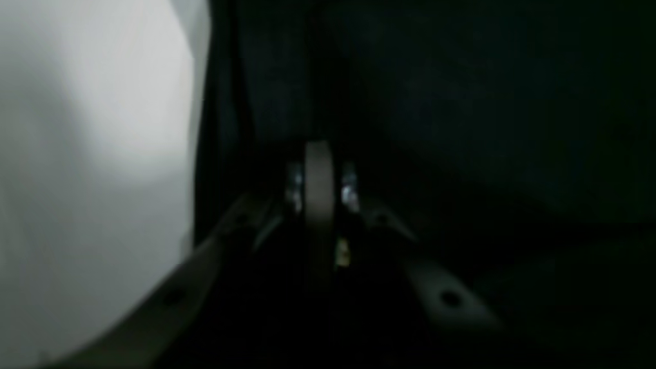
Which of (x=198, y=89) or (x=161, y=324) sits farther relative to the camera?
(x=198, y=89)

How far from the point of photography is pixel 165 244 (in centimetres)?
15.0

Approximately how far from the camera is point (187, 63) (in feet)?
0.45

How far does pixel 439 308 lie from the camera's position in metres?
0.06

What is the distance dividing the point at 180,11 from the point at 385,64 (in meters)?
0.09

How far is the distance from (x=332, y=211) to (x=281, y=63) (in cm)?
7.0

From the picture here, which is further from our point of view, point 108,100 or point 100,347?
point 108,100

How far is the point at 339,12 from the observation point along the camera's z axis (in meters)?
0.14

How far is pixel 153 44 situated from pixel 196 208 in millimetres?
70

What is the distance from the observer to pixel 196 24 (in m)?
0.14

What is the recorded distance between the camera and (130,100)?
140 millimetres

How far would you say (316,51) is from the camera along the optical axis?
140 millimetres

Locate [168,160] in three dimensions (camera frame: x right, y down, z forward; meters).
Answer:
(-0.067, -0.010, 0.145)

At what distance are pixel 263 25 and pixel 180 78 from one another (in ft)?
0.13

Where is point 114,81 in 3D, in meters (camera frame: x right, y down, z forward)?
(-0.088, -0.043, 0.139)

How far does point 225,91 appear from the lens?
13.9 cm

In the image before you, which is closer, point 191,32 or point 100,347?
point 100,347

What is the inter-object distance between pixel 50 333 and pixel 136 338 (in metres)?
0.14

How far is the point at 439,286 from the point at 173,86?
4.94 inches

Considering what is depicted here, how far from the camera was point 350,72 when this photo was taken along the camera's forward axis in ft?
0.45

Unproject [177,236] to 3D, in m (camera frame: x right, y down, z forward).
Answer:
(-0.065, 0.022, 0.150)
